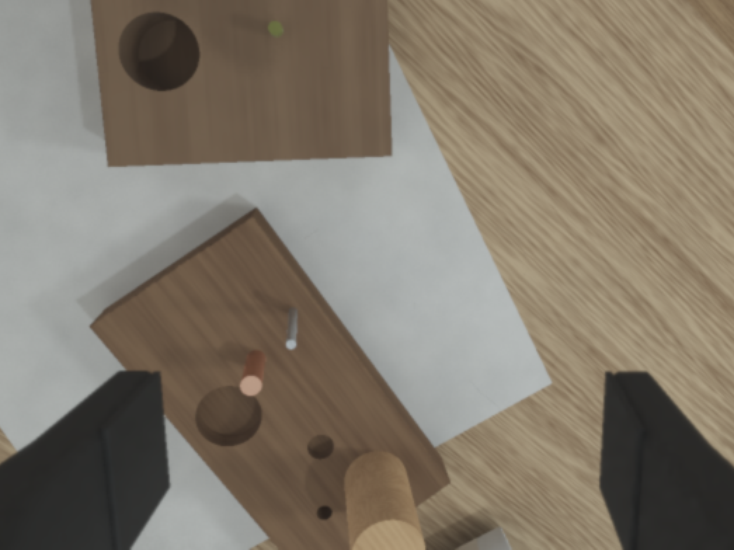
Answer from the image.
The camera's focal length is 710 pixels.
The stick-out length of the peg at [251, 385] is 3.2 centimeters.
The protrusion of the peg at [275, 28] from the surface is 1.3 centimeters.
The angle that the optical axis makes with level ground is 74°.
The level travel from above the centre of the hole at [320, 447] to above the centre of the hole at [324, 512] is 3.6 centimeters.
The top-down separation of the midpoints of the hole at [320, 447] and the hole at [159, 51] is 20.2 centimeters.
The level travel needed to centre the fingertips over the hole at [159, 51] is 10.4 centimeters.
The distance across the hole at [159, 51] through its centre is 3.2 centimeters.
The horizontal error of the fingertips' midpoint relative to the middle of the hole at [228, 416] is 11.0 centimeters.
